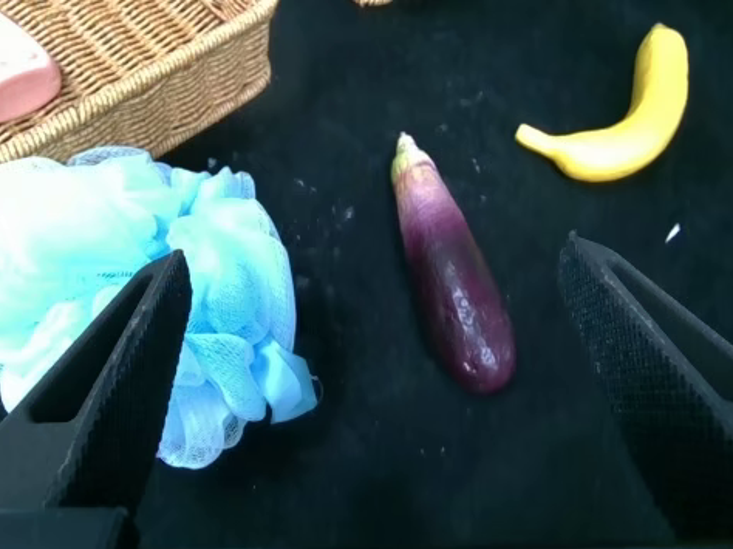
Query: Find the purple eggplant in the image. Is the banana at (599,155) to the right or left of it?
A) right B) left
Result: A)
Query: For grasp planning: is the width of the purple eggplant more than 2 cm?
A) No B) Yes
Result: B)
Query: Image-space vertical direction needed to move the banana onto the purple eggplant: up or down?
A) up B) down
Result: B)
